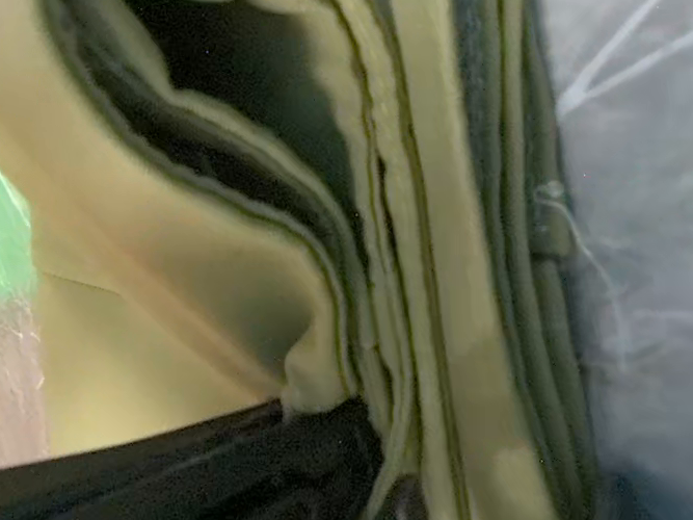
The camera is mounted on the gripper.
Input: Using depth, how far is the point at 370,370 from the point at 331,27? (Unit: mm) A rough figure will do.
Output: 50 millimeters.
Input: The point at 490,41 or the point at 370,370, farther from camera?
Output: The point at 370,370.
Input: Estimate how far the point at 526,457 lies from the point at 610,335 in the physical scene. (Unit: mm) A rough figure will do.
Output: 19 millimeters.
Input: Given the point at 351,419 and the point at 610,335, return the one closer to the camera.
Output: The point at 610,335.
